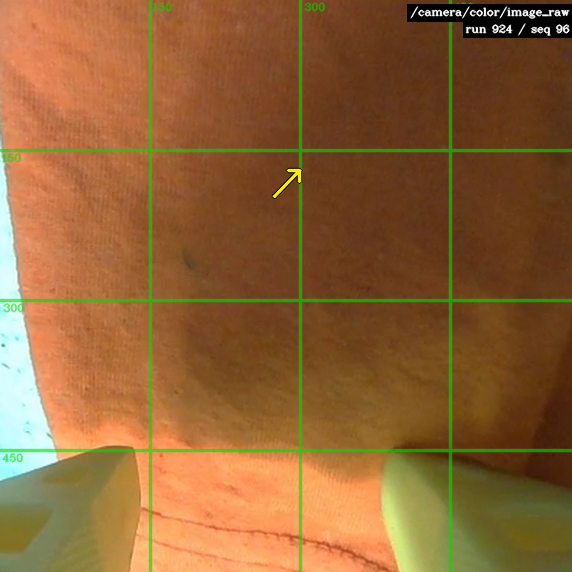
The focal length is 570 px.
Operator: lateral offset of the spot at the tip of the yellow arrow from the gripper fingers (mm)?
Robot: right by 4mm
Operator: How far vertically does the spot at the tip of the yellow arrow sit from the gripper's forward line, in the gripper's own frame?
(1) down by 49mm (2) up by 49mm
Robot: 2
